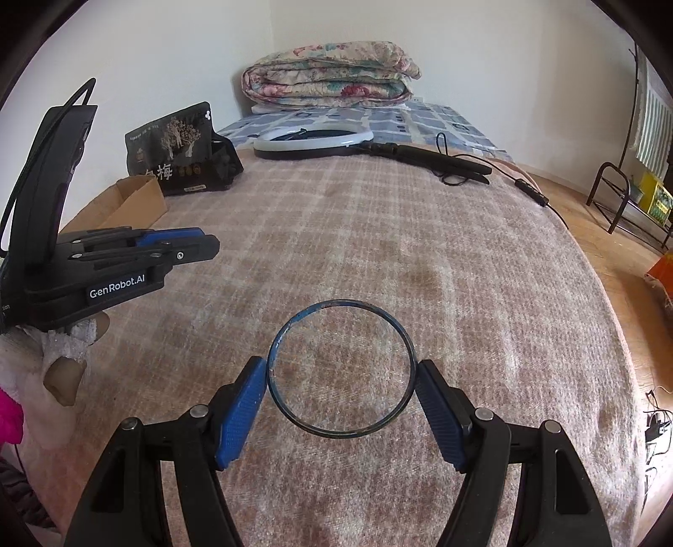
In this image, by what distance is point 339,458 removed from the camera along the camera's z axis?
0.421 feet

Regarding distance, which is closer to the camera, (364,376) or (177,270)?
(364,376)

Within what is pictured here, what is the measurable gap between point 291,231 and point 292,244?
24 mm

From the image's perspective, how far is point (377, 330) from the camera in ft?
0.603

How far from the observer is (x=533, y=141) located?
3.593ft

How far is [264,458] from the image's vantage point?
0.417ft

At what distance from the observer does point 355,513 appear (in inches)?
4.13

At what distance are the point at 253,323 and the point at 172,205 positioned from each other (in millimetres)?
309

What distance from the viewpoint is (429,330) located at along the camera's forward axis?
18.1 cm

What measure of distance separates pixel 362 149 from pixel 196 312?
390mm

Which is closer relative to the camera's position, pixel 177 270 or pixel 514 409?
pixel 514 409

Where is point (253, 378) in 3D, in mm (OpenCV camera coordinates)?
(-35, 36, 99)

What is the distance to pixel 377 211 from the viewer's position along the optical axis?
0.288m

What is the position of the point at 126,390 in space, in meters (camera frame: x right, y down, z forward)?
(-0.175, 0.081, 0.149)

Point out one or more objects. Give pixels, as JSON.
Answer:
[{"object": "thin dark blue bangle", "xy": [290, 333]}]

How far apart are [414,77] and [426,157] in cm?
77.6

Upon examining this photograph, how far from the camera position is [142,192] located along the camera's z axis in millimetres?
273

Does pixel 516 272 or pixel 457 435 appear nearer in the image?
pixel 457 435
